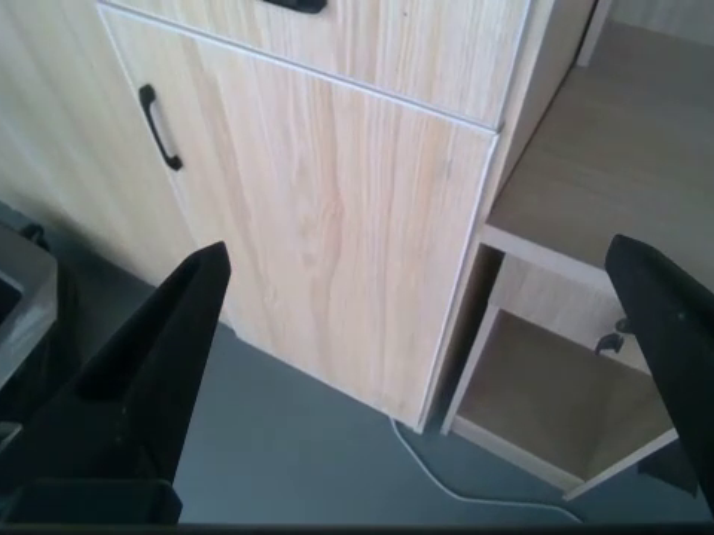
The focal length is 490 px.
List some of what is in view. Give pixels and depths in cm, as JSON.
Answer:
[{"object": "cabinet", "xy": [339, 193], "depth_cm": 55.1}]

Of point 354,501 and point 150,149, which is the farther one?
point 354,501

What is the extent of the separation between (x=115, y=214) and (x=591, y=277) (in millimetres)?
830

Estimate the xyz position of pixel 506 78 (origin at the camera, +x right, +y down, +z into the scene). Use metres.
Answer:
(0.113, -0.141, 0.364)

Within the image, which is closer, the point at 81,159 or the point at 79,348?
the point at 81,159

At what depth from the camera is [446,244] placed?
0.527m

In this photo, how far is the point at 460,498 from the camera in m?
0.975

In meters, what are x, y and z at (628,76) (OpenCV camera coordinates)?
(0.356, -0.248, 0.628)

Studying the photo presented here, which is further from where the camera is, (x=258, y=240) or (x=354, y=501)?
(x=354, y=501)

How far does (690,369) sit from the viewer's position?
0.308 ft

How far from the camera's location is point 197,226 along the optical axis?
0.781 metres

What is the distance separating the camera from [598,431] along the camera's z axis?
3.026ft

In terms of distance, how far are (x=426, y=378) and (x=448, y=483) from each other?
349 mm

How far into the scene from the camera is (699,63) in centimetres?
64.7

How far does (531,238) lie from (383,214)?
160mm

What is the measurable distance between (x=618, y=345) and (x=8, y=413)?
105.6 centimetres

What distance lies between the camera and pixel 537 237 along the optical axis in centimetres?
47.5

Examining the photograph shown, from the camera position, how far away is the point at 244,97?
51.4 cm
